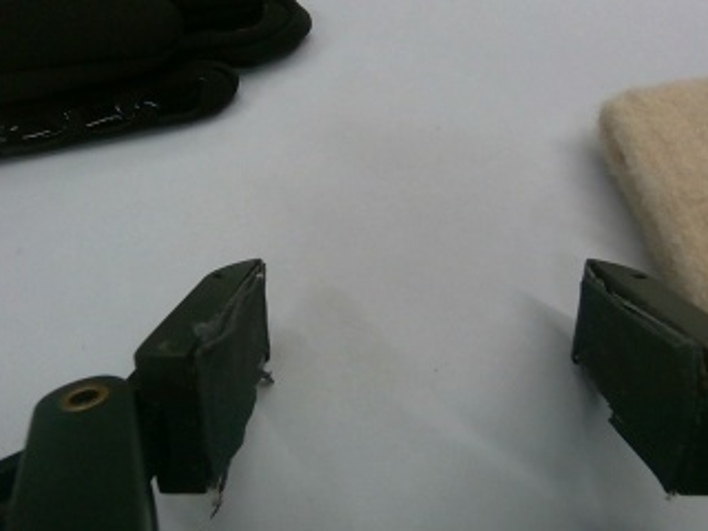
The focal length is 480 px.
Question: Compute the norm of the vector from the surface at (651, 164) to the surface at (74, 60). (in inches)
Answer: roughly 6 in

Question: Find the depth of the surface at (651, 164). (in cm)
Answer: About 11 cm from the camera.

